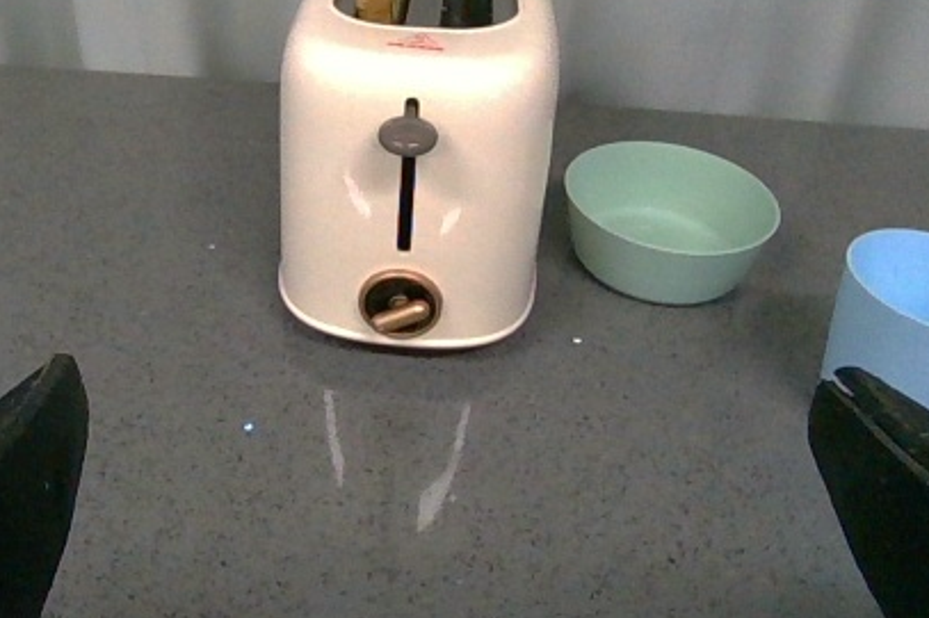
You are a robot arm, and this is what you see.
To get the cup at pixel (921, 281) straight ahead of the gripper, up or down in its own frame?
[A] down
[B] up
[A] down
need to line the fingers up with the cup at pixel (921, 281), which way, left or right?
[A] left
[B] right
[B] right
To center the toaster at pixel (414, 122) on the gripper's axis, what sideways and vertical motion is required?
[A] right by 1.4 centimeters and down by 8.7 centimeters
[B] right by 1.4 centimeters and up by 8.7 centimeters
[A] right by 1.4 centimeters and down by 8.7 centimeters
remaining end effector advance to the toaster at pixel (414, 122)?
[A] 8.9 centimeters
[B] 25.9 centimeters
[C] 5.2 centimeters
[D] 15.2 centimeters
[B] 25.9 centimeters
